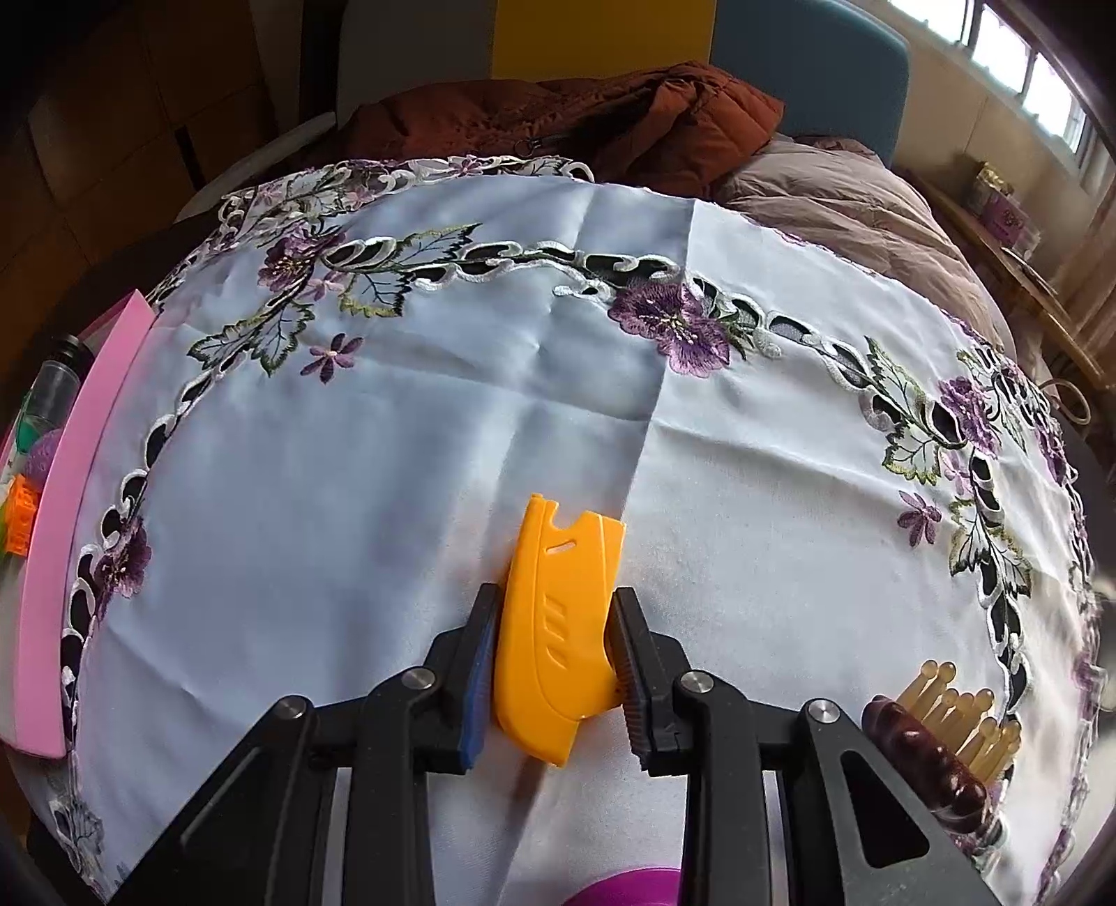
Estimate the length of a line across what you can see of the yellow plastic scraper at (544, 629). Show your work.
Real span ≈ 2.5 cm
Edges: (499, 626), (604, 635)
Apparent span = √((604 − 499)² + (635 − 626)²) = 105 px
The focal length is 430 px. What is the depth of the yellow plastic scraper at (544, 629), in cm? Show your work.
Depth = focal length × real span / apparent span = 430 × 2.5 / 105 = 10.2 cm
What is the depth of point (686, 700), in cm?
7.3
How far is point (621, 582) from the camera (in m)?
0.126
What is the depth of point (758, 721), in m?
0.069
